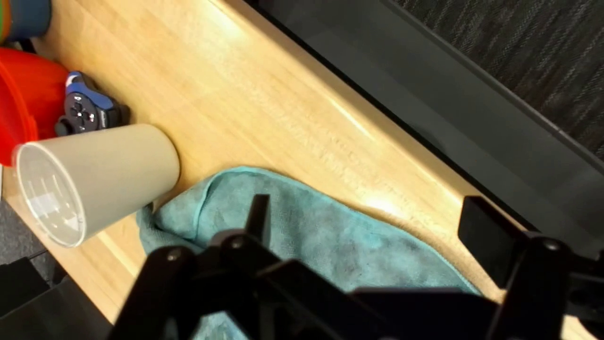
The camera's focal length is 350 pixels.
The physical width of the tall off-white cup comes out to 8.9 centimetres.
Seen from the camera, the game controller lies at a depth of 36.5 centimetres.
